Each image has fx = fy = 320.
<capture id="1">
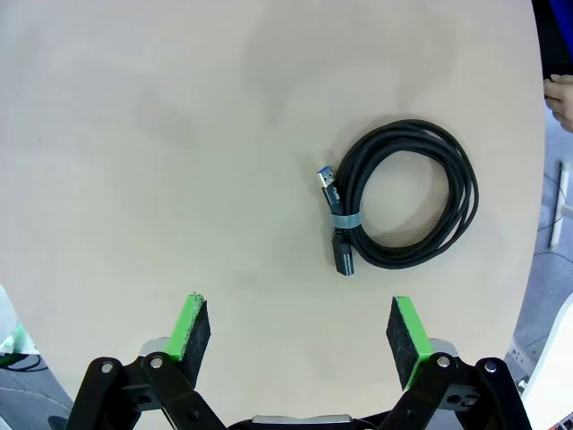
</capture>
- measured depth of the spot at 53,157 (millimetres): 217
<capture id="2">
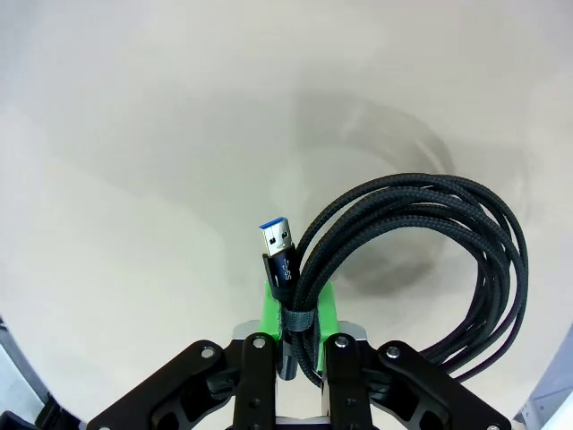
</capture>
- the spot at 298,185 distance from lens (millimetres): 171
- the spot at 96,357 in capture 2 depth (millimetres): 259
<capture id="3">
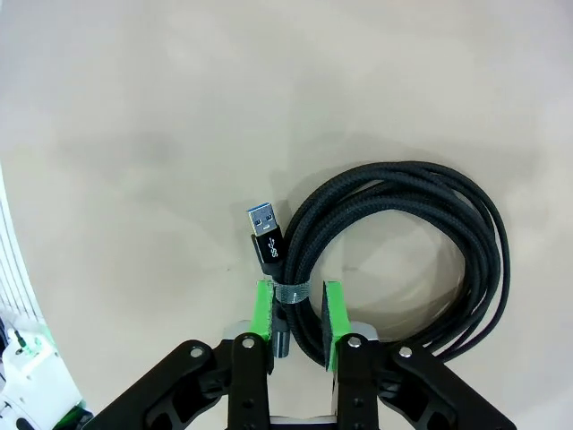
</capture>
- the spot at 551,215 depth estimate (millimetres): 144
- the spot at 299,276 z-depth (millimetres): 155
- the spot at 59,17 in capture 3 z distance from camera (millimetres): 138
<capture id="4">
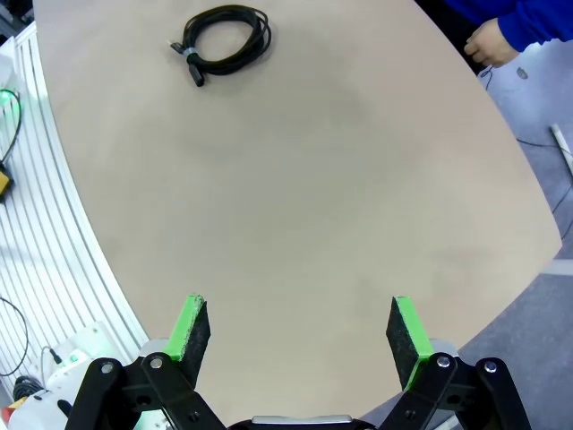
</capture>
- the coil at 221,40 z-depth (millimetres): 408
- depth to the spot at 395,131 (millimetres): 402
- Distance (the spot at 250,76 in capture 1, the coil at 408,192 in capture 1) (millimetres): 158
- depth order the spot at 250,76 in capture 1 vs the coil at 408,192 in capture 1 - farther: coil at 408,192 in capture 1
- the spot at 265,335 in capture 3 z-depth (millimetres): 109
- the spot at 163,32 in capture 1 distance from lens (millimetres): 197
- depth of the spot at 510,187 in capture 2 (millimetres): 159
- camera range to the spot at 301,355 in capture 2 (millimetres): 141
